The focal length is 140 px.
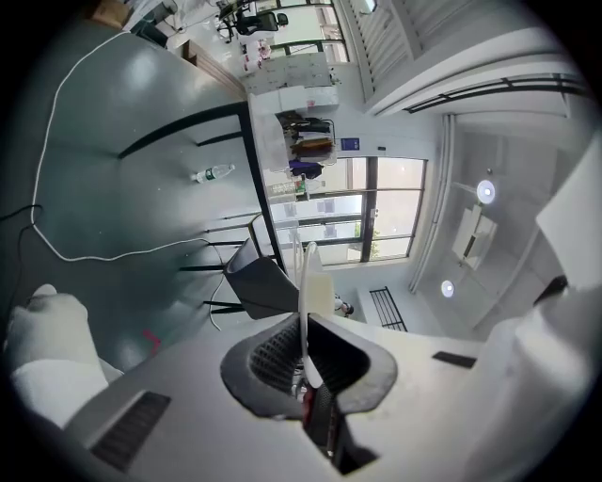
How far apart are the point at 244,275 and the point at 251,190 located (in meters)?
1.668

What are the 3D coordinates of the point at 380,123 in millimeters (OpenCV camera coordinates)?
(1907, -2928, 2653)

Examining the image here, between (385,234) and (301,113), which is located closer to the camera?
(301,113)

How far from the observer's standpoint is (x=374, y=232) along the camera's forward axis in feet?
14.743

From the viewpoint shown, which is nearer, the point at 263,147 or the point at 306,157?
the point at 263,147

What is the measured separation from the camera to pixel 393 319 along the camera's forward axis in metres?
3.862

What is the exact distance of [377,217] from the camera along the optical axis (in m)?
4.225

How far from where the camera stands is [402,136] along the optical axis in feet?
9.008

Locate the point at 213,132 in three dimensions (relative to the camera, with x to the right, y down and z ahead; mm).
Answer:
(-884, -1078, 1048)

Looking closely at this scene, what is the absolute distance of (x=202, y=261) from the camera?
97.3 centimetres

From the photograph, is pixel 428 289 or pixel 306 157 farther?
pixel 428 289

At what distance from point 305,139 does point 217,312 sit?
3349 millimetres

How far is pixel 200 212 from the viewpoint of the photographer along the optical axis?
3.277ft

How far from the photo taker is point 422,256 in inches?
158.41

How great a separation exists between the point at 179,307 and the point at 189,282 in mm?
184

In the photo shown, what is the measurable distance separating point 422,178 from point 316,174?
343.0cm

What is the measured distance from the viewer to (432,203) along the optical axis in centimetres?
346.3

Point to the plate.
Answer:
[305, 311]
